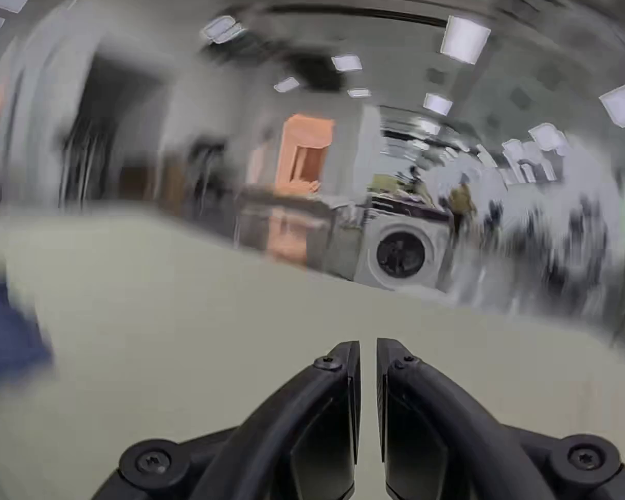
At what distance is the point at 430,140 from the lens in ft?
20.124

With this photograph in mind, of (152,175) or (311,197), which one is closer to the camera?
(311,197)

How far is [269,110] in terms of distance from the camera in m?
6.412

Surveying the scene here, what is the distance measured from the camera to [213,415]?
0.319 meters

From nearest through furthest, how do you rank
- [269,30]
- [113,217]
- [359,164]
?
1. [113,217]
2. [269,30]
3. [359,164]

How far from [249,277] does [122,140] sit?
6.348 m

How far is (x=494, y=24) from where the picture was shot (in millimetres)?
3200

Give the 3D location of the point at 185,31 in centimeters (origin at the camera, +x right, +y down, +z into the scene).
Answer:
(-258.2, -384.0, 412.3)

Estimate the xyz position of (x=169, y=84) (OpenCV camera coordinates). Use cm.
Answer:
(-296.0, -305.3, 474.1)

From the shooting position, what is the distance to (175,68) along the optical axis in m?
4.570

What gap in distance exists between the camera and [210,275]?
71.8 cm

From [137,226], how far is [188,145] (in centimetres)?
539.2

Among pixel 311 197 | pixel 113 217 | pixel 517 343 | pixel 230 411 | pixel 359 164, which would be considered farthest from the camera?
pixel 359 164

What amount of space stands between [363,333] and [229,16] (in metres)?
7.051

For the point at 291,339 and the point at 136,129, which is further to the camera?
the point at 136,129

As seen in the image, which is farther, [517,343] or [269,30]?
[269,30]

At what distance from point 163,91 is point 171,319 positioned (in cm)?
600.2

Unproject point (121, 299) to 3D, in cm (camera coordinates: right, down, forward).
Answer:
(-36.4, 10.0, 48.5)

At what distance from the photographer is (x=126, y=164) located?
526.1 centimetres

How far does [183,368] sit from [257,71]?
7.498 meters

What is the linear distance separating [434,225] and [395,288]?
1.745ft

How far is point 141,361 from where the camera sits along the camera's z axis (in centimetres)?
36.2

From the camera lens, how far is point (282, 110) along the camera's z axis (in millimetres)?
6374
